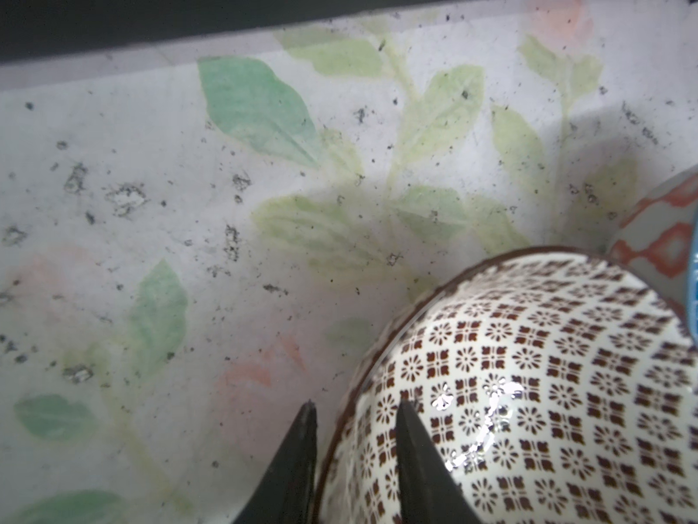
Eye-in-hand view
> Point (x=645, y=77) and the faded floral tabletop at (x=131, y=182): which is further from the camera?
Point (x=645, y=77) is the farther one.
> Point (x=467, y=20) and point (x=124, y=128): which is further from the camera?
Point (x=467, y=20) is the farther one.
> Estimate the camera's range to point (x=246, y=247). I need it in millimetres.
It's roughly 112 mm from the lens.
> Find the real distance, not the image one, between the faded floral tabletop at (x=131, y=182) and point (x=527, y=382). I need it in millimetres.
~160 mm
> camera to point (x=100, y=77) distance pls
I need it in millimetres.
It's roughly 102 mm from the lens.
